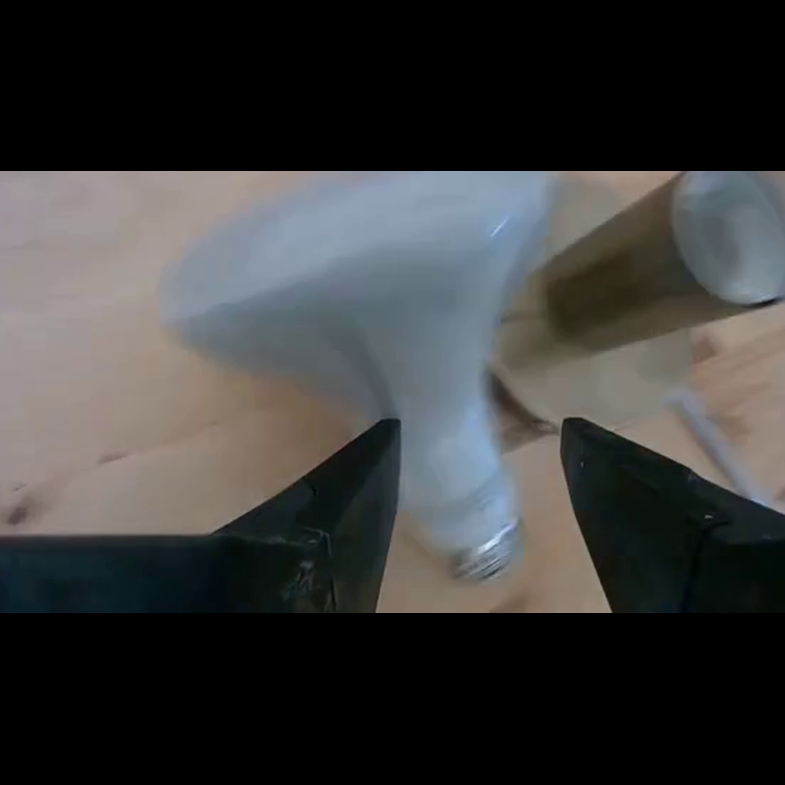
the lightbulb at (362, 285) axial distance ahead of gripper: 0.041 m
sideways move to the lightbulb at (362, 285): left: 0.033 m
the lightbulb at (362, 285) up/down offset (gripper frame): up: 0.029 m
